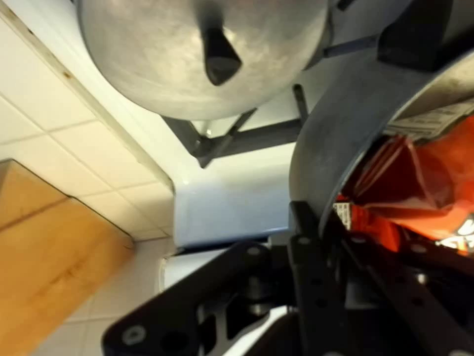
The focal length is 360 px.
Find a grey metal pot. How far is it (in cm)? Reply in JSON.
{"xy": [195, 67], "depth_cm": 23.4}
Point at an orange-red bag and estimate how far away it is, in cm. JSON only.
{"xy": [443, 186], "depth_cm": 15.3}
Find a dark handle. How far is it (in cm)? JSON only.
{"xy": [223, 63], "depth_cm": 20.2}
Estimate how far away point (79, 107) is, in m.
0.316
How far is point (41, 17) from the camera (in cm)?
24.9
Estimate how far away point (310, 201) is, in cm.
15.4
